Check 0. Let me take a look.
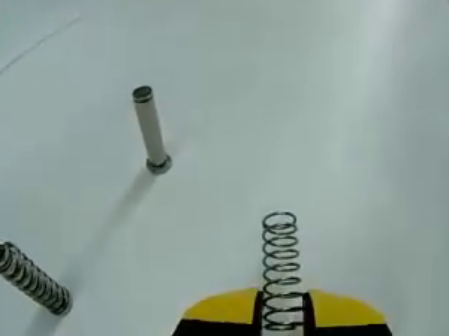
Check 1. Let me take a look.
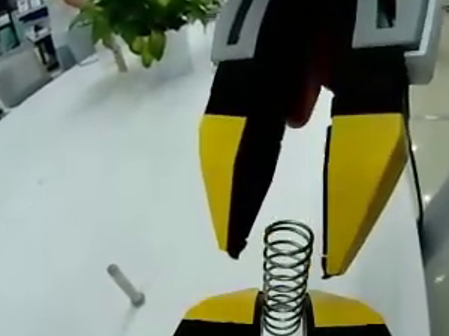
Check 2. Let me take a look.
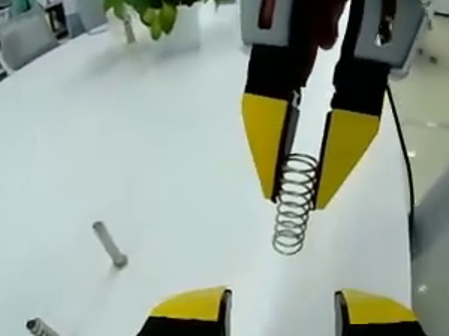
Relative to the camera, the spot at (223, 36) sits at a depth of 85.9 cm.
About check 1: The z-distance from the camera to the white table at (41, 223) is 42.9 cm.
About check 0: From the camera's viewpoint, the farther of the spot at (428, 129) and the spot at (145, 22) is the spot at (145, 22).
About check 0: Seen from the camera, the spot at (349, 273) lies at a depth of 15.0 cm.
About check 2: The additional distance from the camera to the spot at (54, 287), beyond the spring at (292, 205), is 13.9 cm.
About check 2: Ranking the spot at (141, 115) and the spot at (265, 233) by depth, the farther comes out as the spot at (141, 115).
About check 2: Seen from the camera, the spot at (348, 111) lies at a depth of 11.8 cm.
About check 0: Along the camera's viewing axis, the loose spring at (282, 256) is 16.1 cm out.
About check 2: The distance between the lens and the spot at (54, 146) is 49.3 cm.
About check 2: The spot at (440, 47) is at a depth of 286.1 cm.
